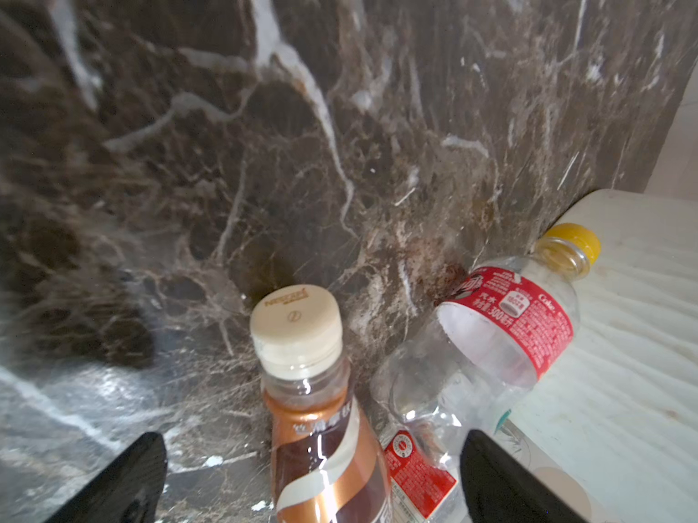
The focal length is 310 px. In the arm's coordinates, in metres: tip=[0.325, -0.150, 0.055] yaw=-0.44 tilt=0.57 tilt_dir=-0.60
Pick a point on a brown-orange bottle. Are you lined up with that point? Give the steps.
Brown-orange bottle: at (330, 481)
Spot straight below the gripper: (279, 405)
Offset right in the image ≈ 0.012 m
Offset up in the image ≈ -0.032 m
Image right, in the arm's axes = (cos(yaw), sin(yaw)) = (cos(-0.44), sin(-0.44)) = (0.905, -0.426)
Image up, in the arm's axes = (-sin(yaw), cos(yaw)) = (0.426, 0.905)
Move = offset right · image right + offset up · image up = 0.012 · (0.905, -0.426) + (-0.032) · (0.426, 0.905) = (-0.003, -0.034) m
Goal = tip + move = (0.325, -0.150) + (-0.003, -0.034) = (0.322, -0.184) m
Length of the move = √((-0.003)² + (-0.034)²) = 0.034 m
Lined up (within 0.02 m)? 0.034 ≥ 0.02, so no
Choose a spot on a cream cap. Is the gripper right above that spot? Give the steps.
Cream cap: at (297, 315)
Spot straight below the gripper: (279, 405)
Offset right in the image ≈ 0.012 m
Offset up in the image ≈ 0.028 m
Image right, in the arm's axes = (cos(yaw), sin(yaw)) = (cos(-0.44), sin(-0.44)) = (0.905, -0.426)
Image up, in the arm's axes = (-sin(yaw), cos(yaw)) = (0.426, 0.905)
Move = offset right · image right + offset up · image up = 0.012 · (0.905, -0.426) + 0.028 · (0.426, 0.905) = (0.023, 0.020) m
Goal = tip + move = (0.325, -0.150) + (0.023, 0.020) = (0.348, -0.130) m
Length of the move = √(0.023² + 0.020²) = 0.030 m
Lined up (within 0.02 m)? 0.030 ≥ 0.02, so no
